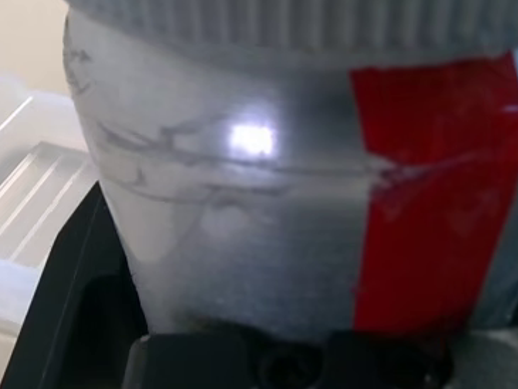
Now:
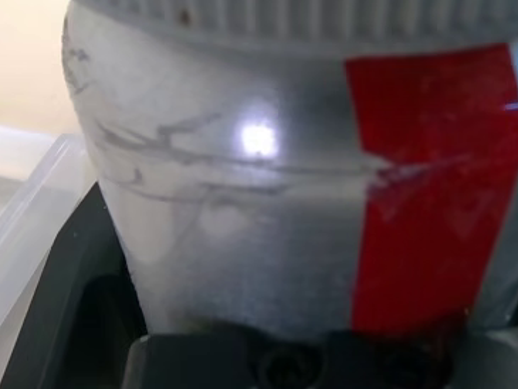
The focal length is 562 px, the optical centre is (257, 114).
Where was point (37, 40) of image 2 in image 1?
hidden
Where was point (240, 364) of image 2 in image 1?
on the gripper
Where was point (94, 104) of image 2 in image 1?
on the gripper
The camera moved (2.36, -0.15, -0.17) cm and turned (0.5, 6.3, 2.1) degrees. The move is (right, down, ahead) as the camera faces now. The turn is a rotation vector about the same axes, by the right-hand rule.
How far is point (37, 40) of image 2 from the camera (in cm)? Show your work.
In image 1: hidden, so can't triangulate
Depth ≈ 36.8 cm
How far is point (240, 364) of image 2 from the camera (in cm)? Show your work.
In image 1: it moves with the camera, so can't triangulate
Depth ≈ 6.2 cm
